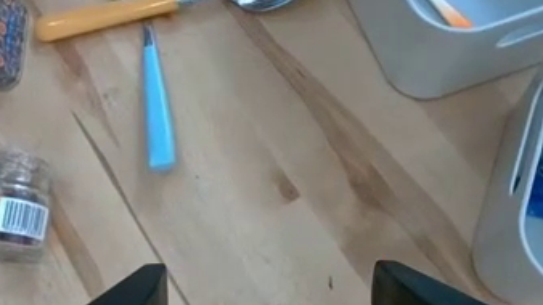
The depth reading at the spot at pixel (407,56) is 283 mm.
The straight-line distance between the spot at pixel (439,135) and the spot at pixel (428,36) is 77 mm.
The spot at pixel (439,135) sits 311 mm from the camera.
